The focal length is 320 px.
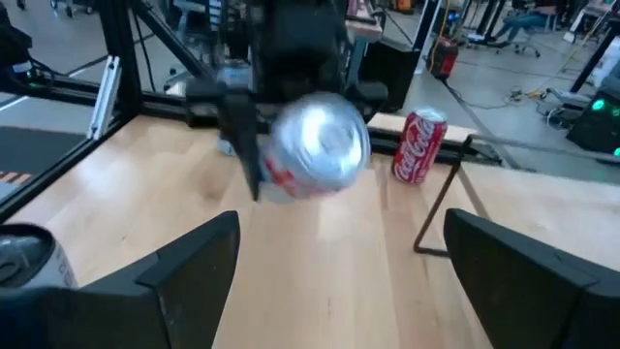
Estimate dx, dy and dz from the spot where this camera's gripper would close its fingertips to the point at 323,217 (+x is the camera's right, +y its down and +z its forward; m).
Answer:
(0.010, 0.046, 0.341)

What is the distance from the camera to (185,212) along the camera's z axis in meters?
0.423

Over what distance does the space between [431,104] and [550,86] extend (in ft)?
6.368

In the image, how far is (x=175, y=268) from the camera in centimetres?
6.6

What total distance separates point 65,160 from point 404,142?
534mm

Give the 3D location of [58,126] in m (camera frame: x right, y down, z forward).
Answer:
(-1.612, -0.299, 1.998)

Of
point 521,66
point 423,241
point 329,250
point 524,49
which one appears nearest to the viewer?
point 329,250

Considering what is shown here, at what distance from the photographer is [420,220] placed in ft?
1.558

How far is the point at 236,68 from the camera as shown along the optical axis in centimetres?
46.1

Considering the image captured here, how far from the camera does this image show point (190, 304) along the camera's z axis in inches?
2.83

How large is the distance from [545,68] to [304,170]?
5584mm

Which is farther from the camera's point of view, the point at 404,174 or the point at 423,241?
the point at 404,174

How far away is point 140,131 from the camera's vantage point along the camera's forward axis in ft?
1.876

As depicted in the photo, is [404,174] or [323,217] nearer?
[323,217]

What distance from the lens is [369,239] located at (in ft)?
1.400

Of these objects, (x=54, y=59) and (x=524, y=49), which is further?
(x=524, y=49)

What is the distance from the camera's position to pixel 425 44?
3.764m

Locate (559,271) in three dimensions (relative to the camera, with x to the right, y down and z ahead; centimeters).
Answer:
(5.2, 2.0, 6.4)

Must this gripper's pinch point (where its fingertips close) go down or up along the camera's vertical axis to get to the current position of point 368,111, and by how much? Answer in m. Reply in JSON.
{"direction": "up", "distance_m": 0.073}

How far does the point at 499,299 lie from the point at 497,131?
3.379 meters

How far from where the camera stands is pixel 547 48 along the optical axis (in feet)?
15.271

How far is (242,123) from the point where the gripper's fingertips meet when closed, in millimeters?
149

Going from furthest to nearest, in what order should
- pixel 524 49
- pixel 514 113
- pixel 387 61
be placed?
pixel 524 49
pixel 514 113
pixel 387 61

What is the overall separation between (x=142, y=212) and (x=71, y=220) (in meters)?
0.081

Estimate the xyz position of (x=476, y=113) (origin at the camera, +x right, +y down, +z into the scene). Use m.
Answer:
(1.734, -0.610, 3.222)

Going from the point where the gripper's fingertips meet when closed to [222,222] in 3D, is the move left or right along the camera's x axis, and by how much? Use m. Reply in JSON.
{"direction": "left", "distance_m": 0.036}

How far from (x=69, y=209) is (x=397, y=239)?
436 mm
